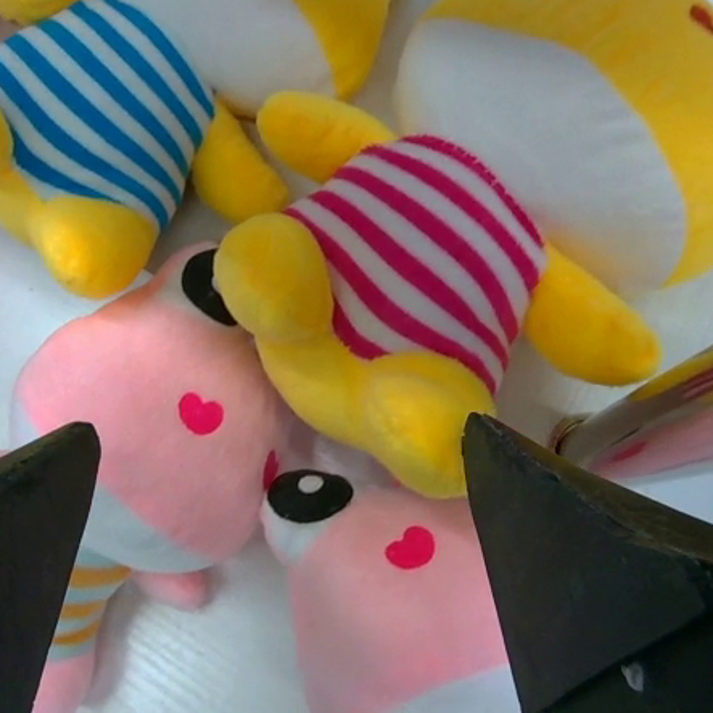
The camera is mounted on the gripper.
<question>Does the yellow blue-striped plush doll at pixel (78, 127) lie on the left-hand or right-hand side of the gripper? Tell me briefly.</question>
<answer>Left, no doubt.</answer>
<question>What's the straight-line gap from fingertip to the pink toy at pixel (396, 620) in cm? Tell me briefly.</question>
<answer>7.9 centimetres away.</answer>
